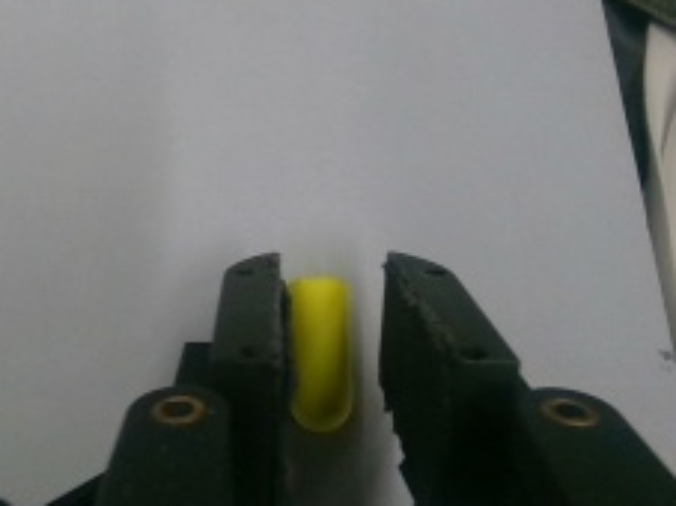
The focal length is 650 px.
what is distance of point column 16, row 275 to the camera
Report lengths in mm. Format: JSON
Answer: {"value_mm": 114}
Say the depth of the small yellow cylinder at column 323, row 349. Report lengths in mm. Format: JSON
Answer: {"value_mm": 91}
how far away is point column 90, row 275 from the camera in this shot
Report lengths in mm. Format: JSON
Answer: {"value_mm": 117}
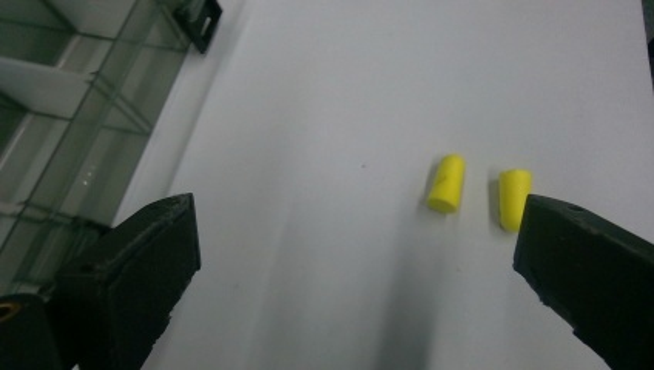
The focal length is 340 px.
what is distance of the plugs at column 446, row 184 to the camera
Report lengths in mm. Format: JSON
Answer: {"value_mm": 137}
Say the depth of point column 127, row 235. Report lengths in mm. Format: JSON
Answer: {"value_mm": 67}
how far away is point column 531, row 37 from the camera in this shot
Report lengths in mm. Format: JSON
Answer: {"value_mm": 175}
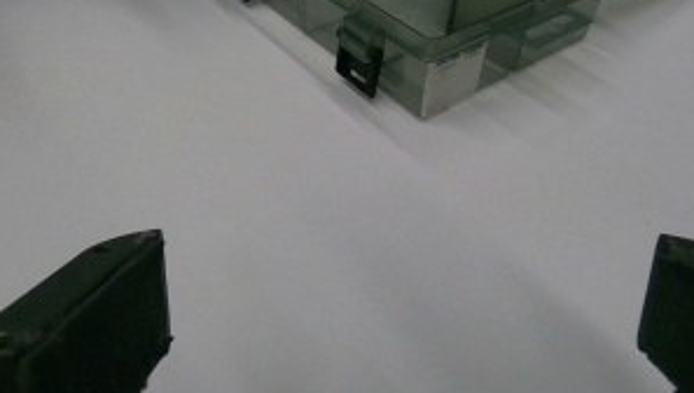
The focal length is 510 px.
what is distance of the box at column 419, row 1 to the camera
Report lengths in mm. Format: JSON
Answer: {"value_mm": 251}
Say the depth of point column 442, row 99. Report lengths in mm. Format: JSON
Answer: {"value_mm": 233}
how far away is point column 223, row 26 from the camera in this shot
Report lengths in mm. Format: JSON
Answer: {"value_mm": 294}
